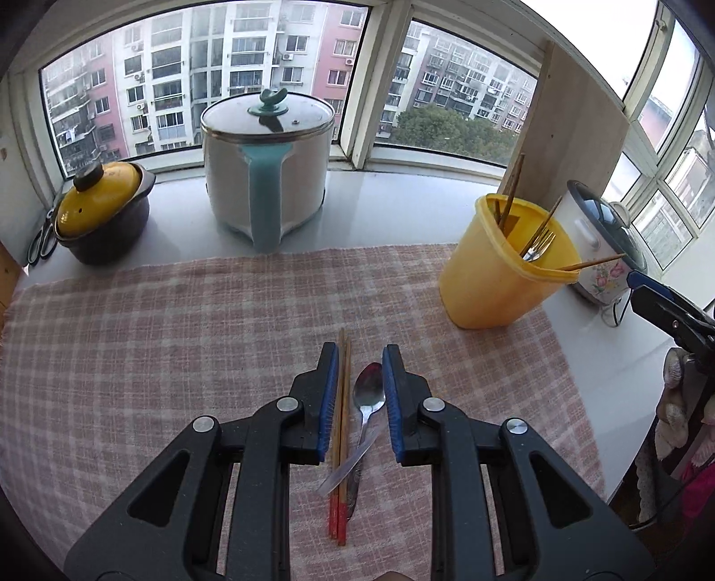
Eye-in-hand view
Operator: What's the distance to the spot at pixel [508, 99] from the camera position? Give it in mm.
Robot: Around 472 millimetres.
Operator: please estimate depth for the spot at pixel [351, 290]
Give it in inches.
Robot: Around 13.0 inches.
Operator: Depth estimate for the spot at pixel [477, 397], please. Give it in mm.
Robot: Around 281 millimetres.
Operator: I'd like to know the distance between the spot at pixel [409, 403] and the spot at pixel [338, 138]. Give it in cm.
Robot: Around 52.4 centimetres.
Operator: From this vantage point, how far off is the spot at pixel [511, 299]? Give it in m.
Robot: Around 0.263 metres.
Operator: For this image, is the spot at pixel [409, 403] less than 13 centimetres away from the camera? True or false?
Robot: True.
